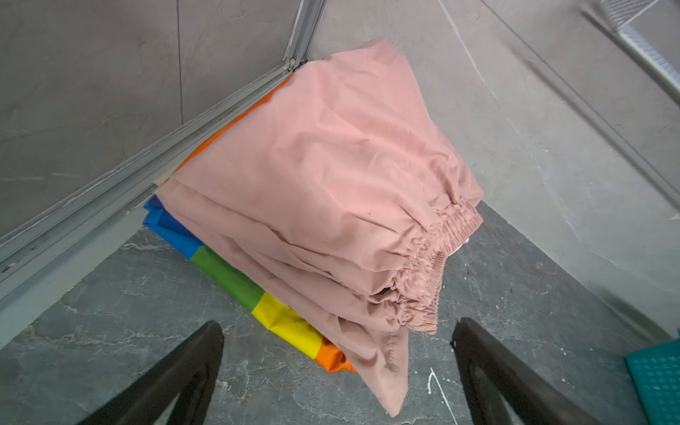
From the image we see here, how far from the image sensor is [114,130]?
0.800 feet

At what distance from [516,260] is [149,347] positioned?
1.941 ft

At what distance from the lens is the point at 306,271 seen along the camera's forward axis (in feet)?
0.63

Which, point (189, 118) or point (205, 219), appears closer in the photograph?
point (205, 219)

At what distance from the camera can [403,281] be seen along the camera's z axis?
214mm

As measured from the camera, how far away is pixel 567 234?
539mm

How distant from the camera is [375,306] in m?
0.21

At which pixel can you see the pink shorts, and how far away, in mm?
[331, 177], 228 mm

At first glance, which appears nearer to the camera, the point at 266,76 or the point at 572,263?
the point at 266,76

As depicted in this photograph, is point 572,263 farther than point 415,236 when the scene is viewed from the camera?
Yes

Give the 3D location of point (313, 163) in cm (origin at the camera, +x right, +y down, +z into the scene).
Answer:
(-2.5, -3.5, 22.7)

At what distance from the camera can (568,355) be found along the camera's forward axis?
427 mm

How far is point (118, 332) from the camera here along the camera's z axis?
18.3 centimetres

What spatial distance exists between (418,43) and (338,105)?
29.5cm

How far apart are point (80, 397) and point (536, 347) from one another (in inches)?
22.20

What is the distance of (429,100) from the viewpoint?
0.48m

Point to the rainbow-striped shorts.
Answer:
[228, 275]

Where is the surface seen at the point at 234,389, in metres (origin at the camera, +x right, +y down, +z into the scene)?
(-0.088, 0.146, 0.199)

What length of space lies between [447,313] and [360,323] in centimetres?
20.2

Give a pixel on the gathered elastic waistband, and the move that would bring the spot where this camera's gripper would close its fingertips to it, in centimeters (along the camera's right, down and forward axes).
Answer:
(433, 265), offset (9.3, 0.5, 13.8)
